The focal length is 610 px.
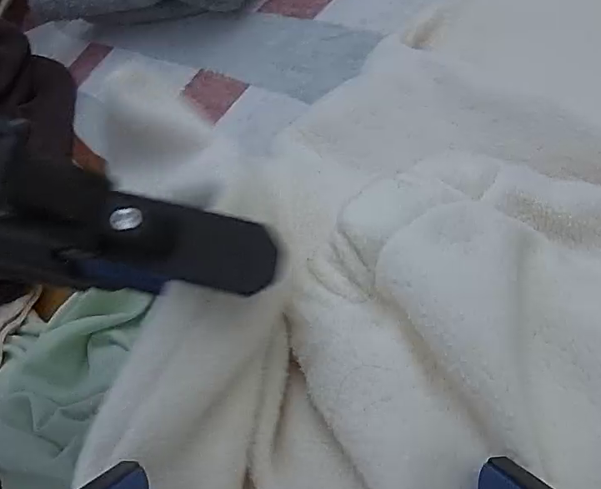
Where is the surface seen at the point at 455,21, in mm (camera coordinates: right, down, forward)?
(83, -124, 315)

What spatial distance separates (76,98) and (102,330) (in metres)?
0.328

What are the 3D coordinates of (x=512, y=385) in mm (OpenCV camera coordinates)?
(55, 35, 151)

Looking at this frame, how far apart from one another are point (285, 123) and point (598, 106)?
0.601ft

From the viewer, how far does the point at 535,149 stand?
0.744 ft

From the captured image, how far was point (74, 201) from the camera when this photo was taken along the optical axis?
12.8cm

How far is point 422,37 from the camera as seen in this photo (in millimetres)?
322

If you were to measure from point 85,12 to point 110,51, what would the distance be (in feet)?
0.156

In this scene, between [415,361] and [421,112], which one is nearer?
[415,361]

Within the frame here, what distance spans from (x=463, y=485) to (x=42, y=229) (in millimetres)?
121

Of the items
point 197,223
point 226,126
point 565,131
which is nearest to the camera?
point 197,223

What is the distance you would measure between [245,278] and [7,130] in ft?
0.213

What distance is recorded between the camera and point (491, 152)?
0.237m

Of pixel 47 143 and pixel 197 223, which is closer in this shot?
pixel 197 223

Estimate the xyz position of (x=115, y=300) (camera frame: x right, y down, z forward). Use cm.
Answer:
(-9.5, 2.8, 30.7)

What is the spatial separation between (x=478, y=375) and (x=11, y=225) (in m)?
0.121

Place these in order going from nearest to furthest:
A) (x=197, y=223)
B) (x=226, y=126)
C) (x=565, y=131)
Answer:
(x=197, y=223), (x=565, y=131), (x=226, y=126)

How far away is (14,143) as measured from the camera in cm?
11.5

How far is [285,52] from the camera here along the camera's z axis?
1.315 ft

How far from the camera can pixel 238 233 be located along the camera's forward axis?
0.477ft

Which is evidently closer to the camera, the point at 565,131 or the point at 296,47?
the point at 565,131

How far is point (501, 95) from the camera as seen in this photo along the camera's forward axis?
250 mm

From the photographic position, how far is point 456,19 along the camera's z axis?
31.5 centimetres
